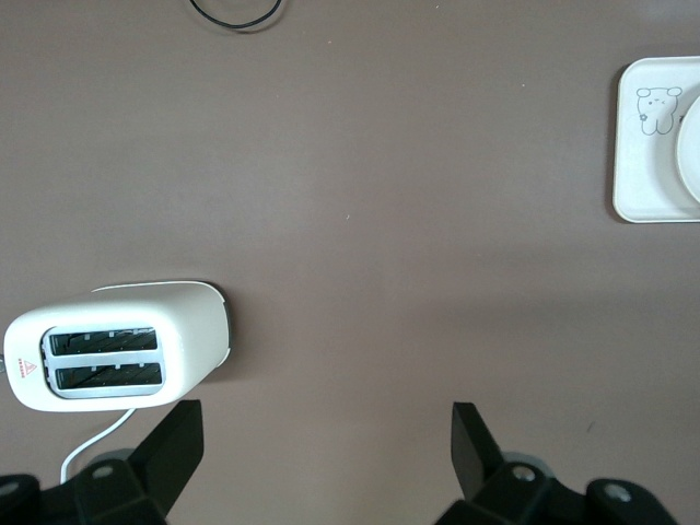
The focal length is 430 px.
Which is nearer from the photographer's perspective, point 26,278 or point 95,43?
point 95,43

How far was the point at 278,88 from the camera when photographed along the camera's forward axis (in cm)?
59.8

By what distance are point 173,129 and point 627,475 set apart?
84.9 centimetres

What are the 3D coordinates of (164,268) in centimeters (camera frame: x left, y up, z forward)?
(28.2, -0.2, 63.0)

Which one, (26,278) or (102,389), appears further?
(26,278)

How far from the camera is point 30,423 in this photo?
66.2 centimetres

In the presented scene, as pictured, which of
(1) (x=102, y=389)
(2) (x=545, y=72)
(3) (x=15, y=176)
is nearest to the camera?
(1) (x=102, y=389)

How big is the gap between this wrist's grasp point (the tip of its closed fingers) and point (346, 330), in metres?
0.47

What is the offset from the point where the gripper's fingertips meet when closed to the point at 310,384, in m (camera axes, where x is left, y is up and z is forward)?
(0.055, -0.115, 0.477)

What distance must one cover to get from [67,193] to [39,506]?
652mm

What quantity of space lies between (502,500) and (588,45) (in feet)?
2.19

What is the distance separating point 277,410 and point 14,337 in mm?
347

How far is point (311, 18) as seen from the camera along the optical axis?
0.59m

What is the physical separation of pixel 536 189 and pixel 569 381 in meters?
0.29

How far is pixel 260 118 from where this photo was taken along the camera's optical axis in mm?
603

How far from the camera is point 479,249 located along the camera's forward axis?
2.005 ft

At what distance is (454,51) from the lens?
0.58 meters

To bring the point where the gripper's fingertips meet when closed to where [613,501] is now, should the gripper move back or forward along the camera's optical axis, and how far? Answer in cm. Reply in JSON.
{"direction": "back", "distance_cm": 7.1}

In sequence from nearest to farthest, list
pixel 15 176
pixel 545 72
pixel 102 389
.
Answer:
pixel 102 389, pixel 545 72, pixel 15 176

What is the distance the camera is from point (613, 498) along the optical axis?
9.3cm

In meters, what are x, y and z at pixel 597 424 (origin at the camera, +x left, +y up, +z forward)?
(-0.367, -0.237, 0.631)

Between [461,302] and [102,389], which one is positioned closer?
[102,389]

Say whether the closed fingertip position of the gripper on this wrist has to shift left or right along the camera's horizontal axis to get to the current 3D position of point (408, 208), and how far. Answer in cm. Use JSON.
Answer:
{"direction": "right", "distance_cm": 8.9}

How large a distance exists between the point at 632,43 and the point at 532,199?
248 mm

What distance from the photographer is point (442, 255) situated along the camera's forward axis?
2.014 ft

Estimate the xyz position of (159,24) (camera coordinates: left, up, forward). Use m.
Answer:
(0.275, 0.343, 0.594)

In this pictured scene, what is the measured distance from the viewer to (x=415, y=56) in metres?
0.59
